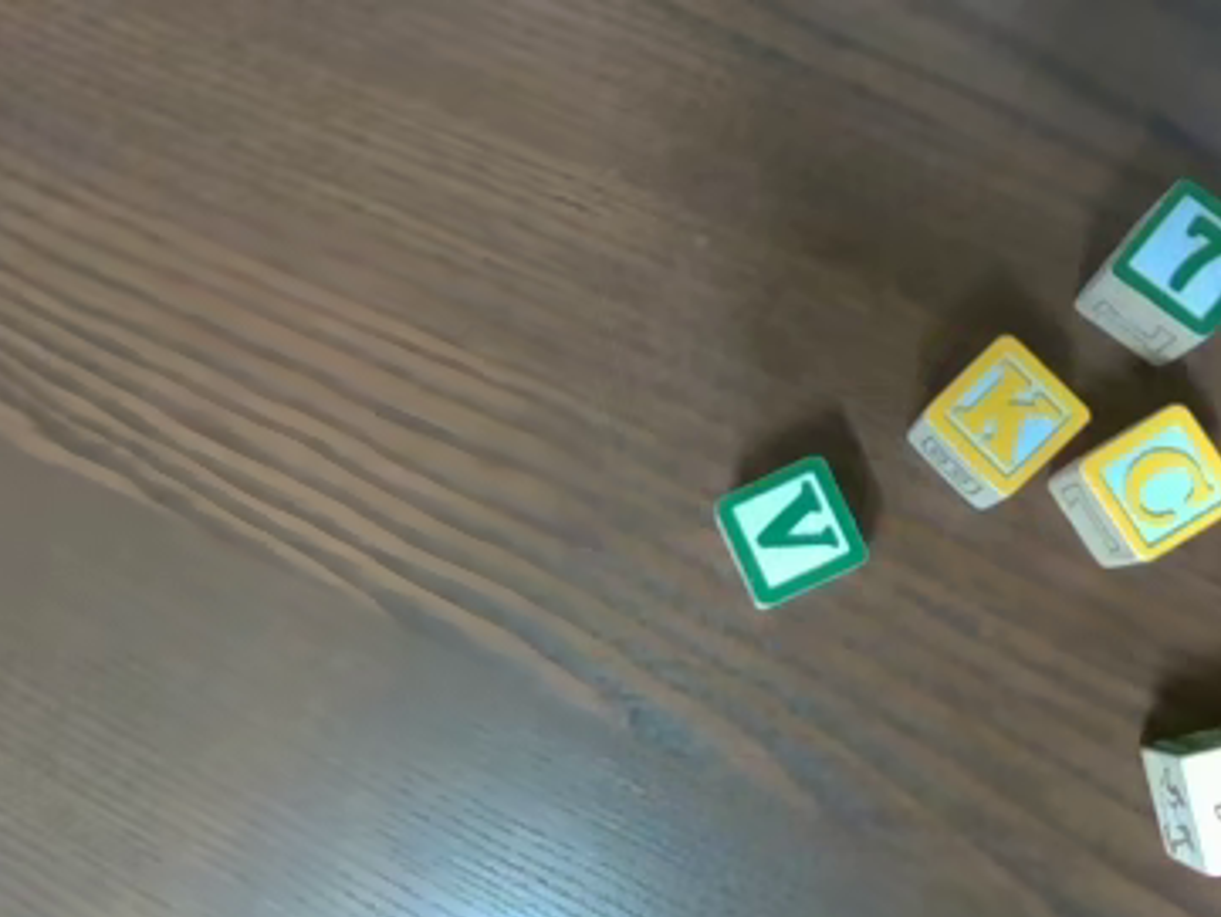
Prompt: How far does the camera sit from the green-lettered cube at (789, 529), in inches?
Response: Approx. 11 inches

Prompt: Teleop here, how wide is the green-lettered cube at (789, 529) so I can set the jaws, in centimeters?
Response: Approx. 3 centimeters

